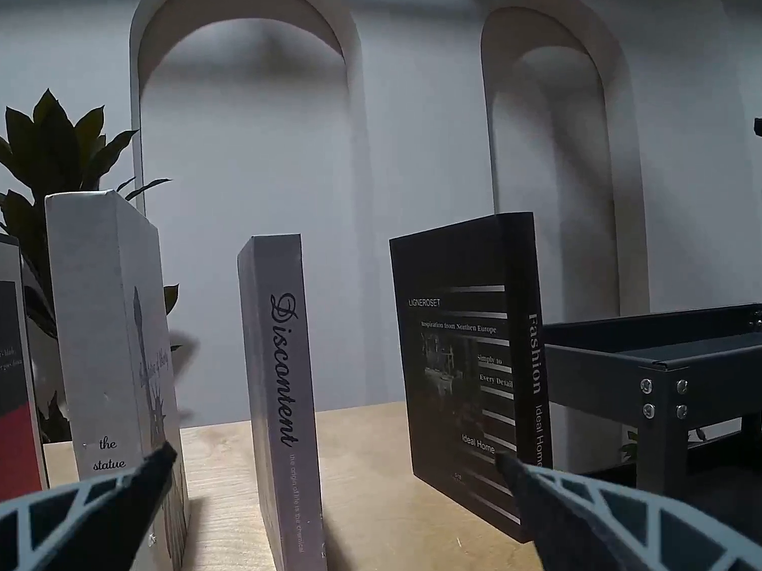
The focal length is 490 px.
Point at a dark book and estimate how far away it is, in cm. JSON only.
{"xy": [466, 290], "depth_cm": 38.6}
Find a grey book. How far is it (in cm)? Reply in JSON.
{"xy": [269, 265], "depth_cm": 29.6}
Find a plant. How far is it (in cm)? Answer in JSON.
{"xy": [50, 154], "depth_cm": 118.0}
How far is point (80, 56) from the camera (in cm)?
144.6
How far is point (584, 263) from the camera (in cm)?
221.1
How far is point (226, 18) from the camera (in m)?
1.740
